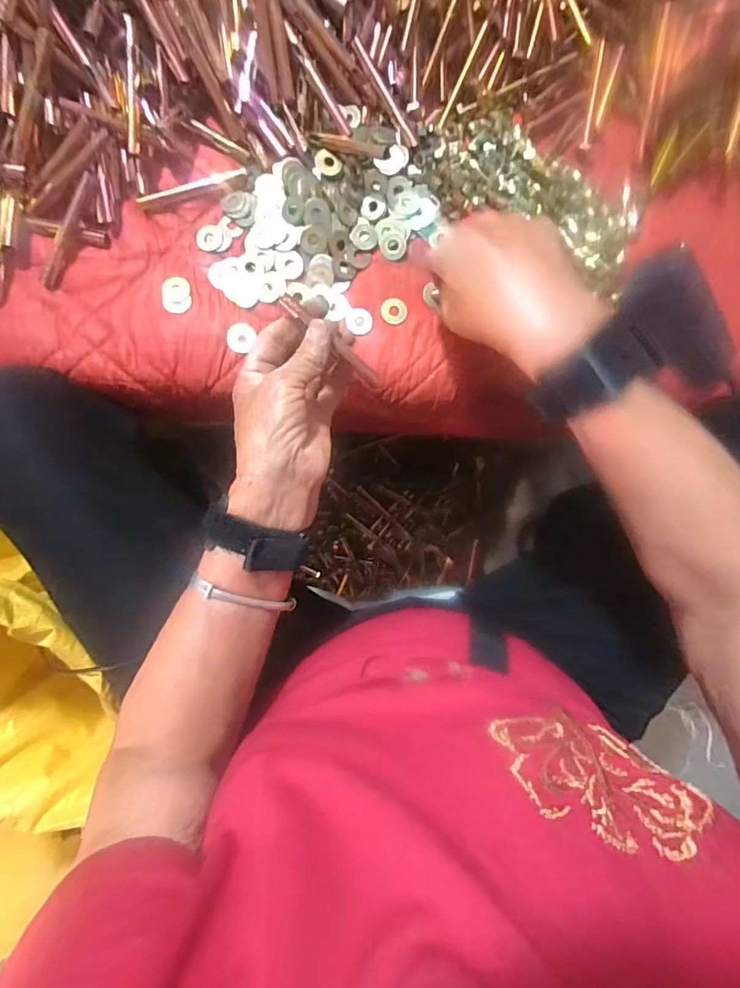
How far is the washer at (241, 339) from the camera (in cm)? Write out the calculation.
Endpoints: (241, 322), (241, 355)
Actual span ≈ 2.6 cm
Apparent span = 355 − 322 = 33 px
Focal length ≈ 480 px
Depth = focal length × actual span / apparent span = 480 × 2.6 / 33 = 37.8 cm
